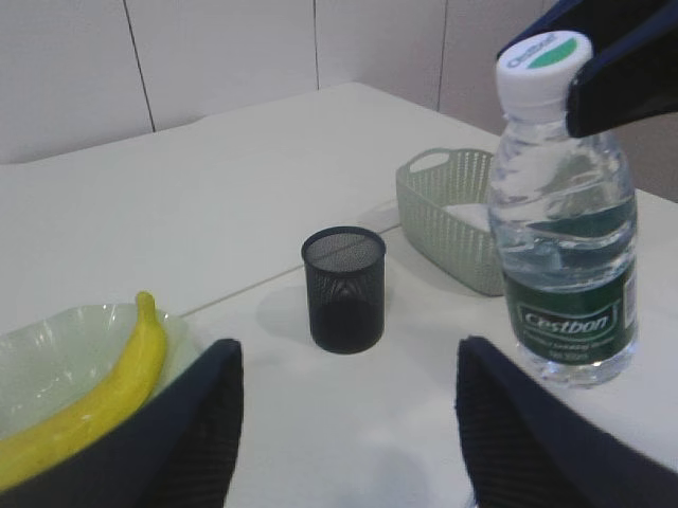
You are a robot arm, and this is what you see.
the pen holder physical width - 8 centimeters
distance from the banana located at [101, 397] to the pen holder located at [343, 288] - 23 centimeters
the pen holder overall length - 13 centimeters
